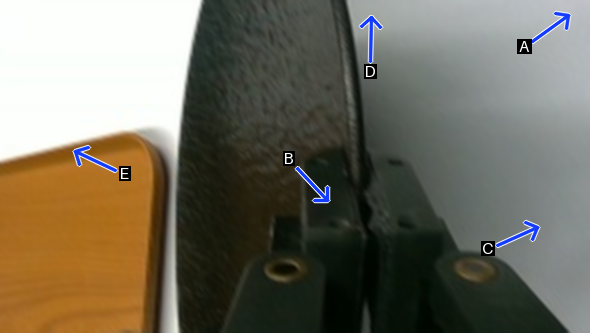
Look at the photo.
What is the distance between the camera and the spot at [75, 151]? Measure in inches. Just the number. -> 13.5
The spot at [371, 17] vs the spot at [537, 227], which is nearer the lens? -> spot at [537, 227]
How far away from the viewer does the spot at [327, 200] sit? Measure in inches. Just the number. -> 3.4
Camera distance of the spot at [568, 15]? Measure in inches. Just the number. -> 7.1
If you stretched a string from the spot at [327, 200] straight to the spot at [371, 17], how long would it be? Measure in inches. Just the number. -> 6.5
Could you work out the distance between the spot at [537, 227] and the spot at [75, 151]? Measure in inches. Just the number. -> 11.4
